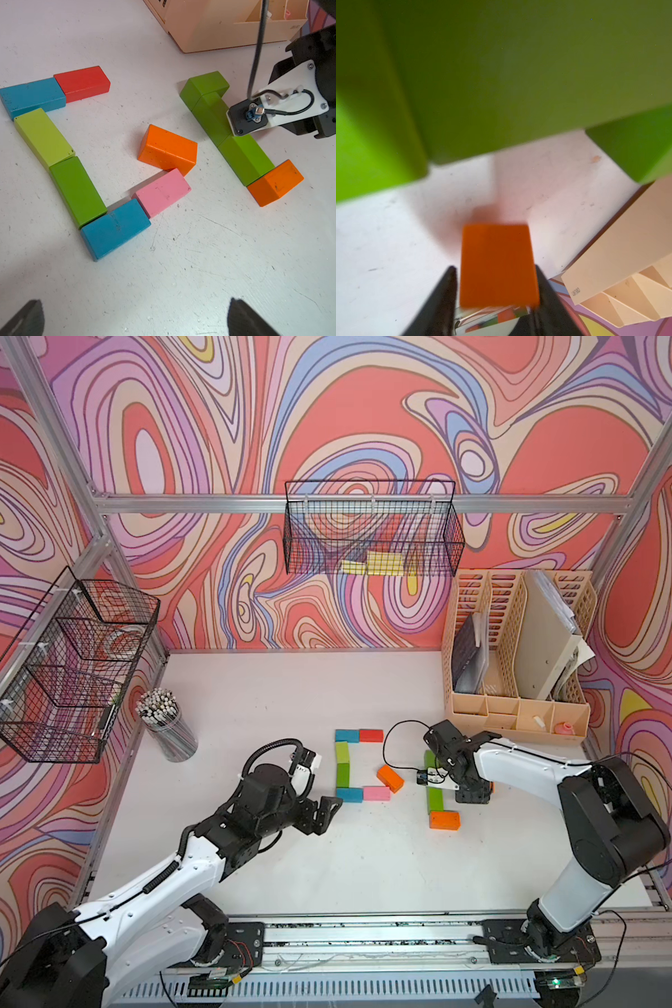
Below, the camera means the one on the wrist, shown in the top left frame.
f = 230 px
(1) Left/right offset of the dark green block seen at column 78, row 191 with respect to the end effector? No need to be exact. Say it as you would aloud.
Solution: Left by five centimetres
(2) Wrist camera view: which way, up or down, to aim the gripper at the light green block seen at column 43, row 137?
Solution: Up
(3) The dark green block seen at column 78, row 191: still ahead of the fingertips after they advance 7 centimetres in the direction they face? (yes/no)
Solution: Yes
